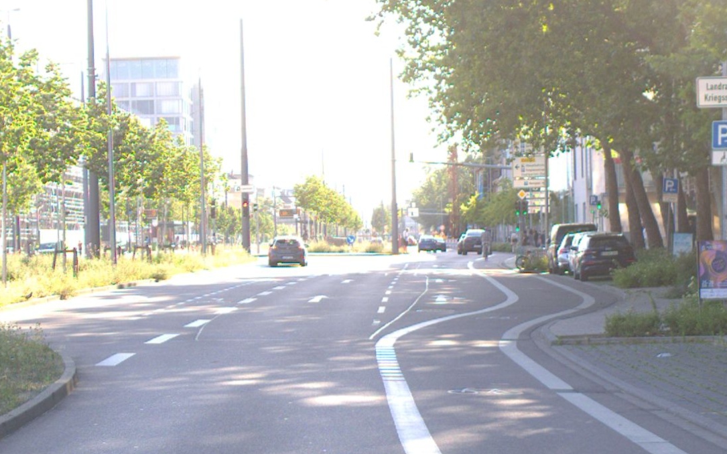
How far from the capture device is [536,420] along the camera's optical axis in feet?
64.1

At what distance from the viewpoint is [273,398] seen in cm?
2206

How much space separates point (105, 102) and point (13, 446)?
56755 millimetres

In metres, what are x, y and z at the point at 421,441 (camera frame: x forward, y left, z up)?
(17.47, -0.44, -1.62)

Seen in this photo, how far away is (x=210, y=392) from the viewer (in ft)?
75.4

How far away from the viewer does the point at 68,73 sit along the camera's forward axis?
52.1 meters

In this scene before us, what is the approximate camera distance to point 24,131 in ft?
169

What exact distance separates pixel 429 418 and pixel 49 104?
3299 cm

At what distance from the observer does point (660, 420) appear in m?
19.6

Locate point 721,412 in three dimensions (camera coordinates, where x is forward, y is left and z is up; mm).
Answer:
(19892, -3088, -1597)

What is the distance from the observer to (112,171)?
73148mm

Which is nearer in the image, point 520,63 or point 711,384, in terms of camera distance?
point 711,384

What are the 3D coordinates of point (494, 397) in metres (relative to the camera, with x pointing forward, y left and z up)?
(22.75, -1.30, -1.67)

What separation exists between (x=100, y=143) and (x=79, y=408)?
42019 millimetres

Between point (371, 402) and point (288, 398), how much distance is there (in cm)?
87

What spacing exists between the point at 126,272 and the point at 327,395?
4009cm

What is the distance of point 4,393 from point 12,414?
295 cm

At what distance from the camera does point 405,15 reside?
52975 mm

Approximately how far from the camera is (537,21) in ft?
170
